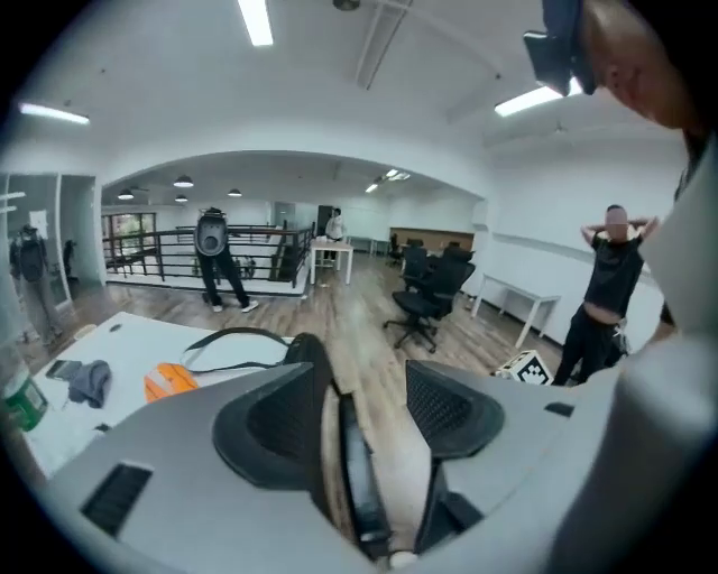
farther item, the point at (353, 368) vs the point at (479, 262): point at (479, 262)
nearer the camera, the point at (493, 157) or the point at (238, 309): point at (238, 309)
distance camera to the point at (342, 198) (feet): 20
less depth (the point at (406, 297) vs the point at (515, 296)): point at (406, 297)
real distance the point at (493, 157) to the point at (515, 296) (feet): 9
